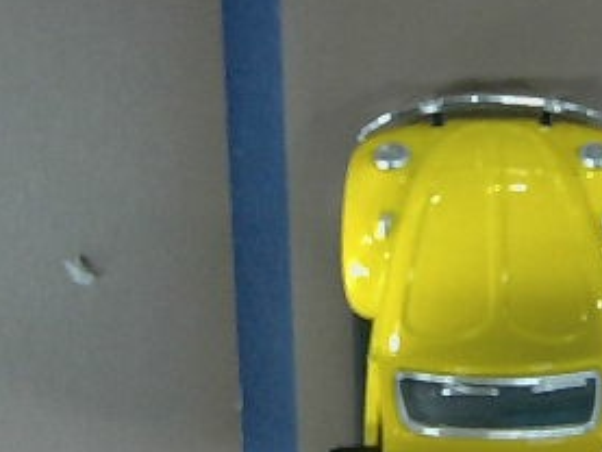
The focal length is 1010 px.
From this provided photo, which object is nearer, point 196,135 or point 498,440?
point 498,440

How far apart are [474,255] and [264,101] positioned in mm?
50

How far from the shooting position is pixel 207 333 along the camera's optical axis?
18.4 centimetres

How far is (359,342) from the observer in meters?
0.180

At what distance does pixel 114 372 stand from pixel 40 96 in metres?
0.051

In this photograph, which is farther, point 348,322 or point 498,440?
point 348,322

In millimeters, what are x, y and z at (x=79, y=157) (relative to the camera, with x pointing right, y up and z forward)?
(-38, 12, 180)

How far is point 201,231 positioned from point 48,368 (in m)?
0.038

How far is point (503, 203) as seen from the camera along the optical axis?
0.476ft

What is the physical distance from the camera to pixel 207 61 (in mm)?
174

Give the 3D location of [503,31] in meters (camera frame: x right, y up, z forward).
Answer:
(0.034, 0.033, 0.165)

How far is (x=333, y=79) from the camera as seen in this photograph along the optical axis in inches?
6.74

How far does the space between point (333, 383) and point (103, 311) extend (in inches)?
1.68

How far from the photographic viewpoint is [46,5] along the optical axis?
6.91 inches

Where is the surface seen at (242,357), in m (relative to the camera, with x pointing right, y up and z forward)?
(-0.010, -0.023, 0.184)

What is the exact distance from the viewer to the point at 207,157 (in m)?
0.177

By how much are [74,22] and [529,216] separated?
0.085 metres

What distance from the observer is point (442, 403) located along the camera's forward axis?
143 millimetres

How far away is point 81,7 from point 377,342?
77 millimetres

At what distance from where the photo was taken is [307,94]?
0.565ft
